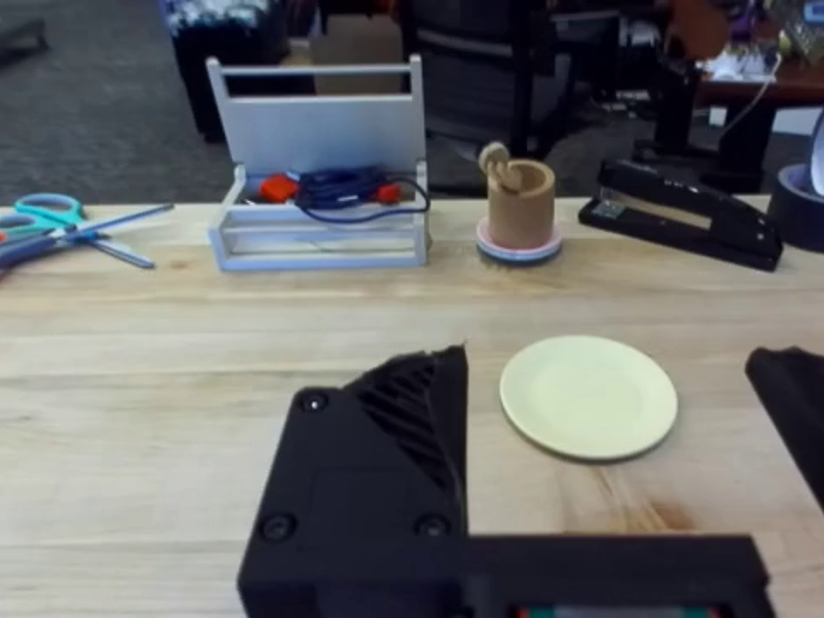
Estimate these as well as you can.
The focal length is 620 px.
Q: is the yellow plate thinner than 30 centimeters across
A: yes
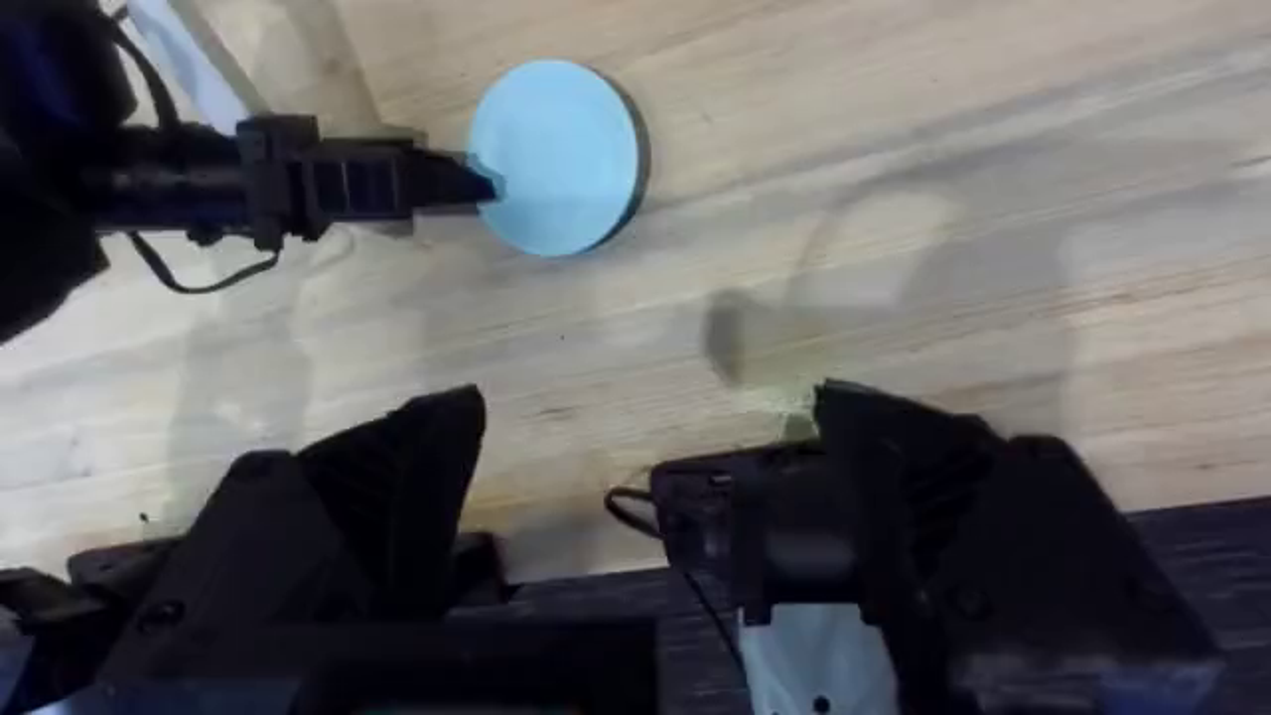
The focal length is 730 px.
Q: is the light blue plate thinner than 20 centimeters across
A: yes
